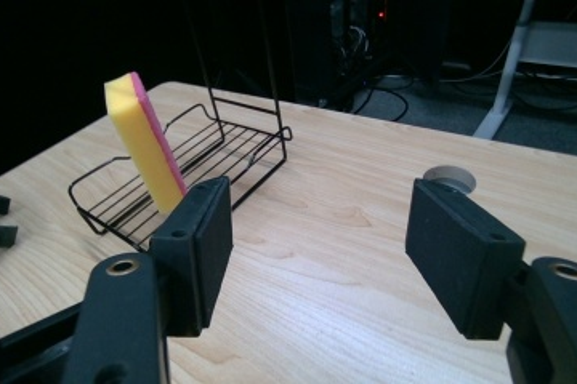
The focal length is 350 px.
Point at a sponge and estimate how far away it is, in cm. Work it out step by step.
Pixel: (132, 116)
Endpoints: (128, 151), (163, 136)
Size in the image = sqrt((163 - 128)^2 + (151 - 136)^2) = 38 px
Real size: about 3.0 cm
Depth = focal length * real size / size in the image = 350 * 3.0 / 38 = 27.6 cm
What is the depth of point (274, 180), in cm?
39.5
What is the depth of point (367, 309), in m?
0.261
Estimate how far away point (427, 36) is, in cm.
142.1
